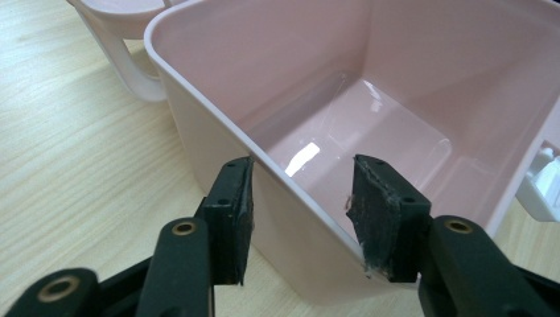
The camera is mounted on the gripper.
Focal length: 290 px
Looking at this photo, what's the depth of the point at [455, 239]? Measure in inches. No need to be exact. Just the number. 2
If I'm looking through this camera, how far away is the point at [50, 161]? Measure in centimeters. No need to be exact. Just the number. 22
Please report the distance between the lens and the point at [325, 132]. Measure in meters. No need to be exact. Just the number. 0.26
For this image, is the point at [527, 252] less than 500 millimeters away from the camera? yes
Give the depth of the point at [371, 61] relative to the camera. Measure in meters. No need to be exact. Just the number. 0.28
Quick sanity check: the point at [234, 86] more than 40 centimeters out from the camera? no
